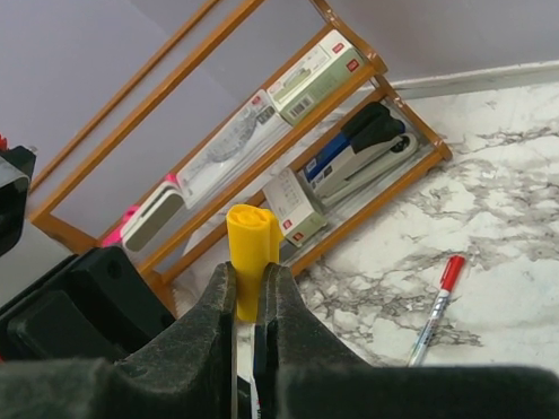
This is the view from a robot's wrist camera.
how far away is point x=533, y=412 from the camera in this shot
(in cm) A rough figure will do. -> about 3 cm
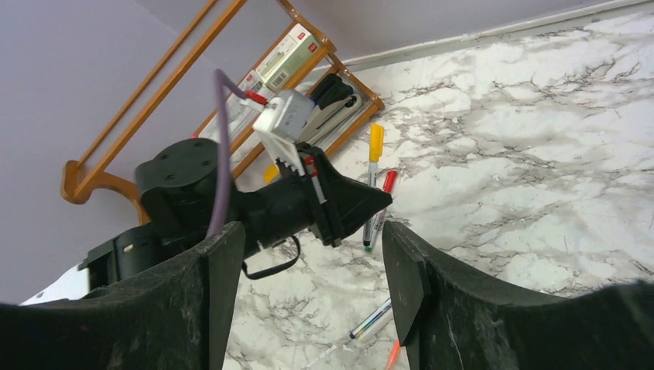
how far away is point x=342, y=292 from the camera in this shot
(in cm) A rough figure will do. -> about 54 cm
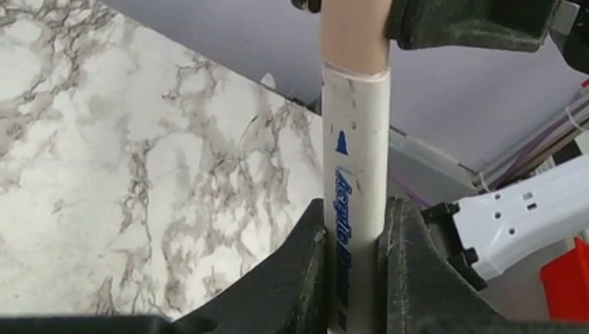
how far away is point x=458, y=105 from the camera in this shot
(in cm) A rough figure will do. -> about 81 cm
